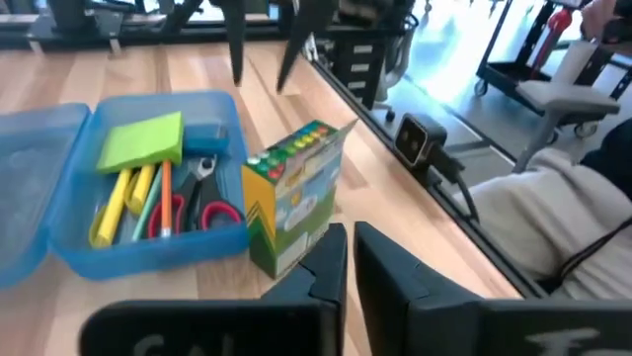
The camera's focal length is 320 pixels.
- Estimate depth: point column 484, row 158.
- Roughly 1920 mm.
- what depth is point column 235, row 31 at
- Point column 235, row 31 sits about 244 mm away.
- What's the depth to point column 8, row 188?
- Close to 284 mm.
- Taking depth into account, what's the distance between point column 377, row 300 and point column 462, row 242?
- I get 246 mm.
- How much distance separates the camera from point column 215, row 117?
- Somewhere near 394 mm.
